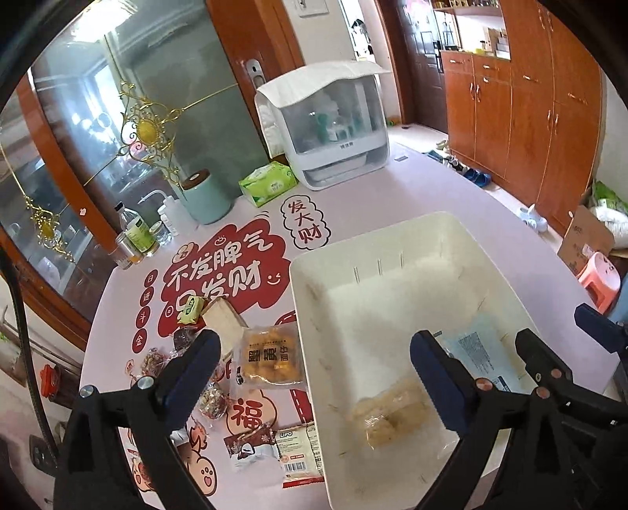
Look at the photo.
nearest to cam (the pale blue packet @ x=481, y=353|the white plastic bin @ x=377, y=251): the pale blue packet
camera-nearest of the yellow puff bag @ x=273, y=357 and the LIPO packet @ x=300, y=455: the LIPO packet
distance from camera to pixel x=417, y=268: 337 mm
pixel x=272, y=95 distance to camera: 372 mm
the white covered rack @ x=326, y=126 observed depth: 459 mm
Distance (the white covered rack @ x=326, y=126, the white plastic bin @ x=377, y=251): 321 mm
